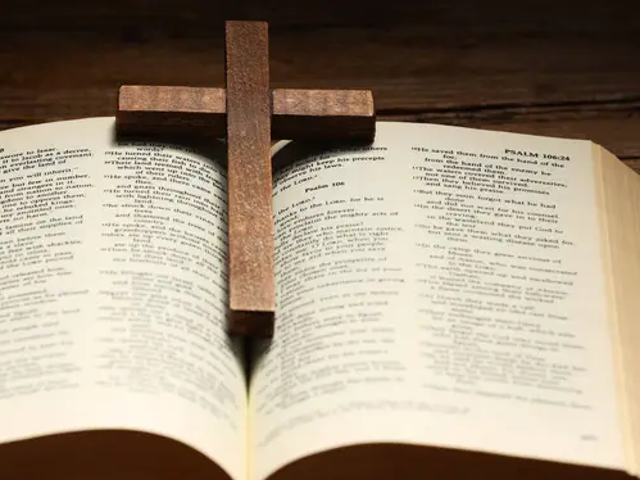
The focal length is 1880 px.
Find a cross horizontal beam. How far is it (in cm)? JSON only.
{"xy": [212, 112], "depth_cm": 69.3}
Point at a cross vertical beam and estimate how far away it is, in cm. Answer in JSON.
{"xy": [249, 179], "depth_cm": 67.7}
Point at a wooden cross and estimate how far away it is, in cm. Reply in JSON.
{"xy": [248, 150], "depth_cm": 68.5}
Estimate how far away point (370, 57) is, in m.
0.793
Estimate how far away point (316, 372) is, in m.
0.645
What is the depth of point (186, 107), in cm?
69.2
